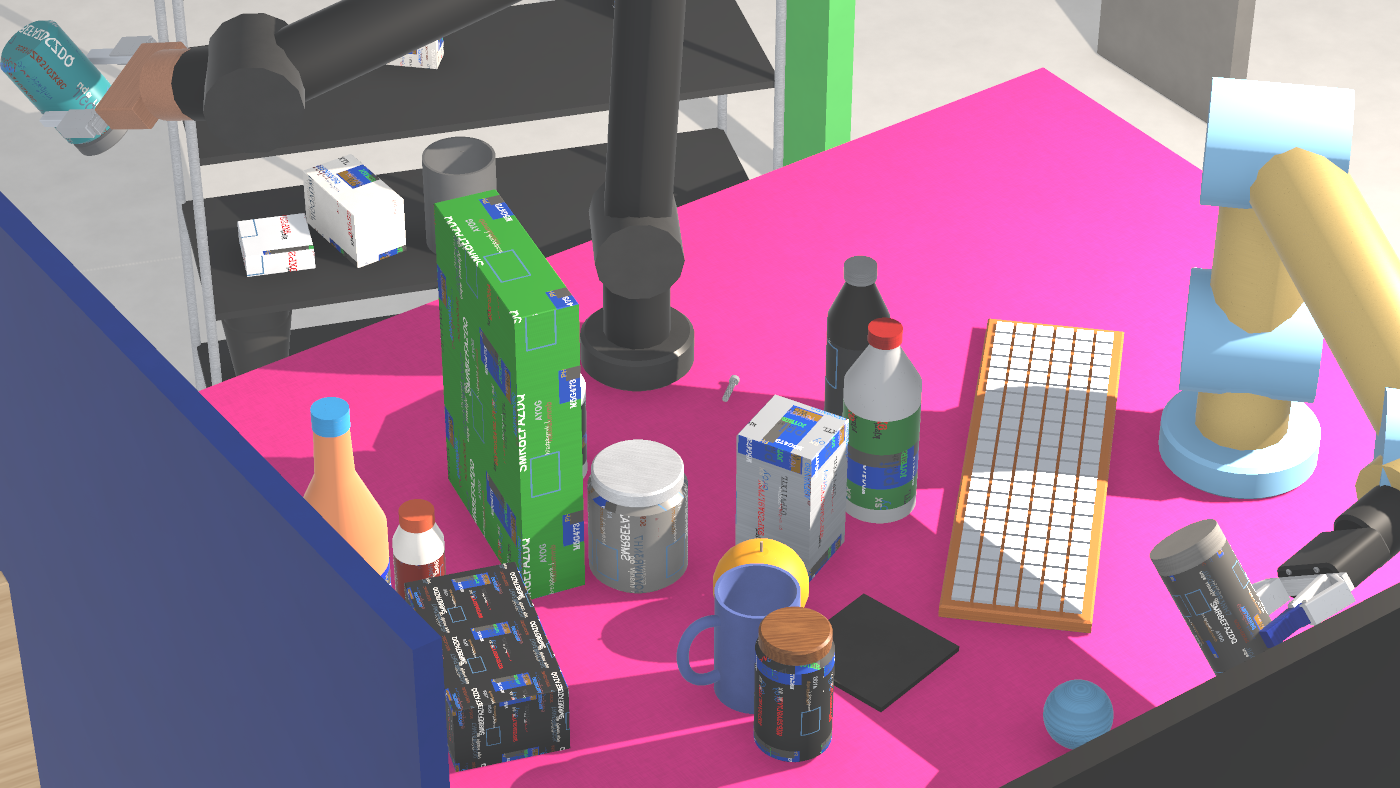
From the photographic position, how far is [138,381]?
85.48 inches

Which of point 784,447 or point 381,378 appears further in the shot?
point 381,378

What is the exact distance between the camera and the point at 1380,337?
2627 mm

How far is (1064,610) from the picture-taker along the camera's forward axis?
2.795 metres

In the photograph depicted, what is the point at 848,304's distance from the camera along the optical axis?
9.603 feet

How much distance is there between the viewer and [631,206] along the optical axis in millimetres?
2975

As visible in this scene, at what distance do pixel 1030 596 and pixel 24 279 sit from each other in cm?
94.5

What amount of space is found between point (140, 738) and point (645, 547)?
20.82 inches

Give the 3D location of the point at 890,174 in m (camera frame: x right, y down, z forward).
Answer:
(0.195, -0.225, 3.377)

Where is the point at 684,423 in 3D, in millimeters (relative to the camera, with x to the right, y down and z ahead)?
(-14, 27, 3033)

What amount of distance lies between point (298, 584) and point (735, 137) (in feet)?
9.034

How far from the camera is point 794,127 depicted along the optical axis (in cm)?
454.8

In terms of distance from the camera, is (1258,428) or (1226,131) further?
(1258,428)

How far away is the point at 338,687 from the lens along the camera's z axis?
2060 millimetres

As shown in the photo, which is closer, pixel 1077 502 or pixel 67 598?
pixel 67 598

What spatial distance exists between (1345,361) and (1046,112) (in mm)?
880

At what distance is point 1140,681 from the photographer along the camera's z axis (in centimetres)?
274.6
